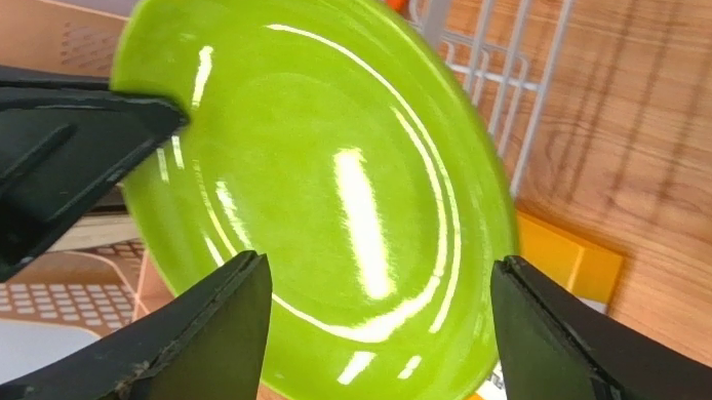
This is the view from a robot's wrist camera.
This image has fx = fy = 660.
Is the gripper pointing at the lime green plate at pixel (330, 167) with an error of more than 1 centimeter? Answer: Yes
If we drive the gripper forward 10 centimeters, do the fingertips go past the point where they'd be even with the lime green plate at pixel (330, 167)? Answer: Yes
